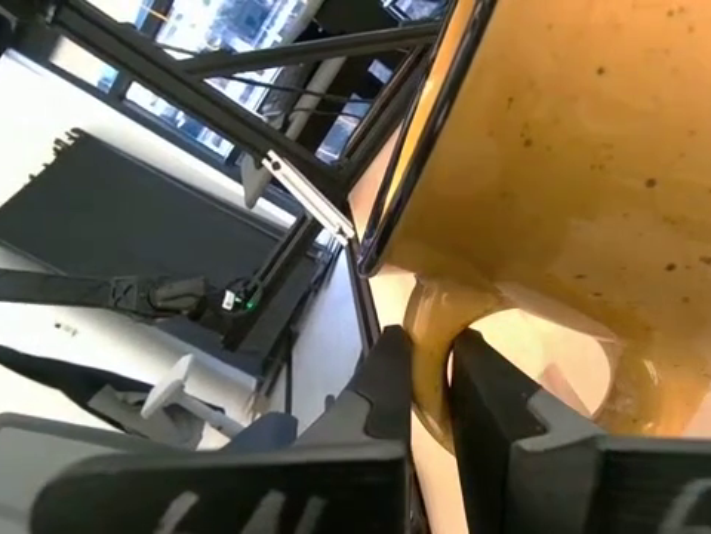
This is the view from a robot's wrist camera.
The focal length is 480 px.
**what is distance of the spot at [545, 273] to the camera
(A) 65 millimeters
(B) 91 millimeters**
(B) 91 millimeters

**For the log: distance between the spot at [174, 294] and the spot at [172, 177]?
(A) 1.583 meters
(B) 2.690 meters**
(B) 2.690 meters

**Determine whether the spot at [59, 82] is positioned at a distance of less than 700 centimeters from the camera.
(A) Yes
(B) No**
(A) Yes

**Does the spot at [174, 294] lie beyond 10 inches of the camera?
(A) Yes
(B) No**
(A) Yes

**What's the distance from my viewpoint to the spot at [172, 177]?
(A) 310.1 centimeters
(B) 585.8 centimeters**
(A) 310.1 centimeters

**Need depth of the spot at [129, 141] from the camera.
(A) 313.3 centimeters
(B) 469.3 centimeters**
(A) 313.3 centimeters

